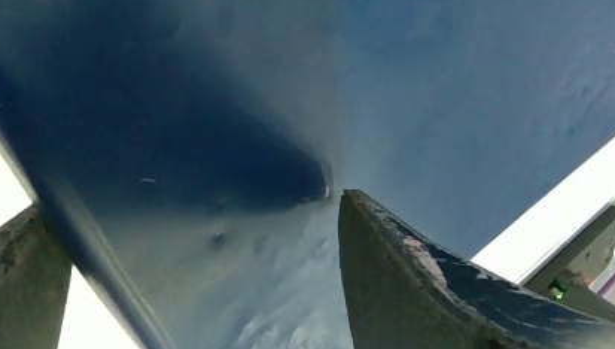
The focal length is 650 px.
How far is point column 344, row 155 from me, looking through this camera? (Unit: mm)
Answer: Looks like 146 millimeters.
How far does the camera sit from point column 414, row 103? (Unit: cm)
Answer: About 15.2 centimeters from the camera.
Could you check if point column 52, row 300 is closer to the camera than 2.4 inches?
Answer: Nope.
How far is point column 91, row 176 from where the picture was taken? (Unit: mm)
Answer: Its depth is about 106 millimeters.
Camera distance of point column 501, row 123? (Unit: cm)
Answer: The camera is 18.1 centimeters from point column 501, row 123.
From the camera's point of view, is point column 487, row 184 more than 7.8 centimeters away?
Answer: Yep.
